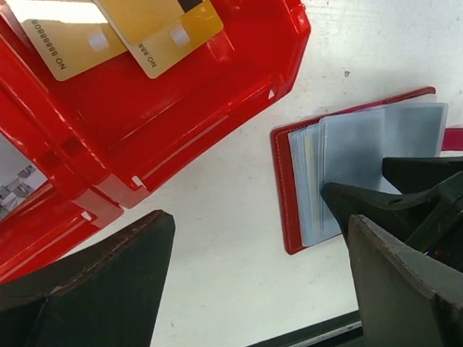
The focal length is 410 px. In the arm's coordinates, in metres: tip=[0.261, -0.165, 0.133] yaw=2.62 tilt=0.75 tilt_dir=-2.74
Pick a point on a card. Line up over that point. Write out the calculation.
Card: at (55, 11)
Spot straight below the gripper: (187, 163)
Gap right in the picture ~ -0.054 m
Gap up in the picture ~ 0.078 m
Picture right, in the arm's axes = (cos(yaw), sin(yaw)) = (cos(2.62), sin(2.62)) = (-0.867, 0.498)
Picture up, in the arm's axes = (-sin(yaw), cos(yaw)) = (-0.498, -0.867)
Move = gap right * picture right + gap up * picture up = -0.054 * (-0.867, 0.498) + 0.078 * (-0.498, -0.867) = (0.008, -0.095) m
New position = tip + move = (0.261, -0.165) + (0.008, -0.095) = (0.269, -0.260) m
Distance to move = sqrt(0.008**2 + (-0.095)**2) = 0.095 m
Lined up already (within 0.02 m)? 0.095 >= 0.02, so no
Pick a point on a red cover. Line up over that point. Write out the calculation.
Red cover: at (462, 137)
Spot straight below the gripper: (187, 163)
Gap right in the picture ~ 0.247 m
Gap up in the picture ~ -0.015 m, after correcting for the viewing angle (in raw pixels, the point is above the landing spot)
Picture right, in the arm's axes = (cos(yaw), sin(yaw)) = (cos(2.62), sin(2.62)) = (-0.867, 0.498)
Picture up, in the arm's axes = (-sin(yaw), cos(yaw)) = (-0.498, -0.867)
Move = gap right * picture right + gap up * picture up = 0.247 * (-0.867, 0.498) + (-0.015) * (-0.498, -0.867) = (-0.207, 0.136) m
New position = tip + move = (0.261, -0.165) + (-0.207, 0.136) = (0.054, -0.029) m
Distance to move = sqrt((-0.207)**2 + 0.136**2) = 0.248 m
Lined up already (within 0.02 m)? 0.248 >= 0.02, so no
